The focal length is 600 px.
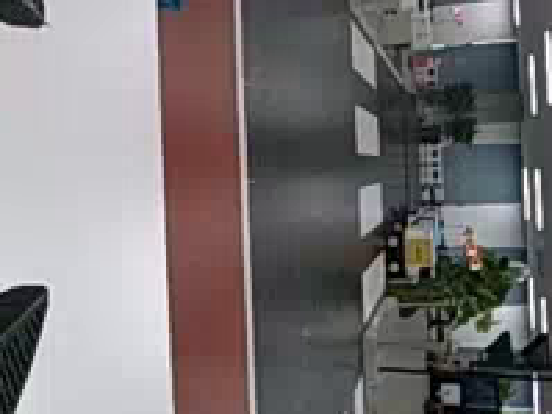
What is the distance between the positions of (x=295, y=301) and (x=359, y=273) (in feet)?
8.920

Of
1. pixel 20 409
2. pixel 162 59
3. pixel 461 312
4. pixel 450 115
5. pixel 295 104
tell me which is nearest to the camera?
pixel 20 409

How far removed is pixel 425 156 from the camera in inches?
446.09

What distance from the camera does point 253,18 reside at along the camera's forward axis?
3334 millimetres

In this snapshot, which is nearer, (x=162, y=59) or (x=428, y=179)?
(x=162, y=59)

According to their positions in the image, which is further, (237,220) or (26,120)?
(237,220)

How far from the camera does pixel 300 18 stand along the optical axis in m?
4.411

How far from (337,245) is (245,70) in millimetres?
2617

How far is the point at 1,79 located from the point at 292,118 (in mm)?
3800

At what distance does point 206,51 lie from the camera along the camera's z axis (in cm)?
266.9

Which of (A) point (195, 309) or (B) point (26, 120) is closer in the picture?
(B) point (26, 120)

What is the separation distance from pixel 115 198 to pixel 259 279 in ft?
9.579

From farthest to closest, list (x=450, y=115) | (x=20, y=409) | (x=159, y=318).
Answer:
(x=450, y=115)
(x=159, y=318)
(x=20, y=409)

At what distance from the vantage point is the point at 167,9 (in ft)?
7.520

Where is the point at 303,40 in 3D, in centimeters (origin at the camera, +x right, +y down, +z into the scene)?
(21.1, -127.8, 452.4)

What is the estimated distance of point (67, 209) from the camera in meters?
0.411

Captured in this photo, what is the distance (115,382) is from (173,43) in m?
2.065

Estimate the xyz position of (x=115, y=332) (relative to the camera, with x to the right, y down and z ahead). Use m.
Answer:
(-0.122, 0.093, 0.464)

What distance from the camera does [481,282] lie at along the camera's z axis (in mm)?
8803

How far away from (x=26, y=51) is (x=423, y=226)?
8778mm

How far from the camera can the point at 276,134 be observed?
3.742 metres

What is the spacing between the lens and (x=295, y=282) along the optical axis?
4105 millimetres

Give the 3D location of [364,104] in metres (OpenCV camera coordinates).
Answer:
(1.111, -1.296, 7.493)
